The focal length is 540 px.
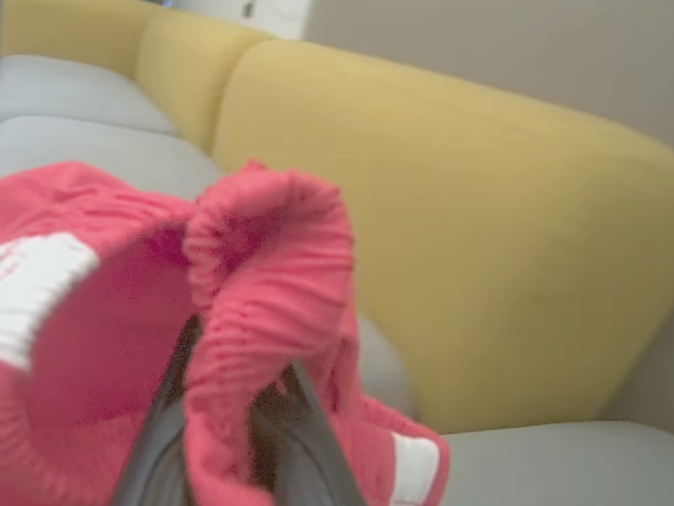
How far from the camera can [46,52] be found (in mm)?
2223

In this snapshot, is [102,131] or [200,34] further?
[200,34]

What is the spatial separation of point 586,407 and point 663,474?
18.7cm

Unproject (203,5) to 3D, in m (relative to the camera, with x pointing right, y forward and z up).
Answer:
(-0.680, 2.642, 1.277)

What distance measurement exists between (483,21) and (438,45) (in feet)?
0.420

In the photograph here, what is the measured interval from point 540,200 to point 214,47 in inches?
49.45

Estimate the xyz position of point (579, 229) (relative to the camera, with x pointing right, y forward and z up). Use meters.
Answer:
(0.266, 0.657, 0.027)

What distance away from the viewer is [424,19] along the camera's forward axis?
1326 mm

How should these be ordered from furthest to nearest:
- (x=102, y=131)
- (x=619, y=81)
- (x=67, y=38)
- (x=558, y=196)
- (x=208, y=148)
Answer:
(x=67, y=38) > (x=208, y=148) > (x=102, y=131) > (x=619, y=81) > (x=558, y=196)

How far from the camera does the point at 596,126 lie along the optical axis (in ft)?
2.391

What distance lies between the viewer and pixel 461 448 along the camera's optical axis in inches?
22.13

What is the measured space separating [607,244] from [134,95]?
67.26 inches

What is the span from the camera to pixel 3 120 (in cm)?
125.3

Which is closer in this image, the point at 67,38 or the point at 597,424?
the point at 597,424

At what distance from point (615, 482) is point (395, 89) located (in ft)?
2.108

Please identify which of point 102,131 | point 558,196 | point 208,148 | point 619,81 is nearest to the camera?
point 558,196

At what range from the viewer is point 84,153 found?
1.021m

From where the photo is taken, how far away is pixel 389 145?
2.915ft

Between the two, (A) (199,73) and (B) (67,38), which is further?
(B) (67,38)

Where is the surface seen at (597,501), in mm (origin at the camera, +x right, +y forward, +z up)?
(231, 530, -224)

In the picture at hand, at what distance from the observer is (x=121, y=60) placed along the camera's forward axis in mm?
2340

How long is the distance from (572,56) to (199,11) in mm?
2222

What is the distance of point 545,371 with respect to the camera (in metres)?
0.728
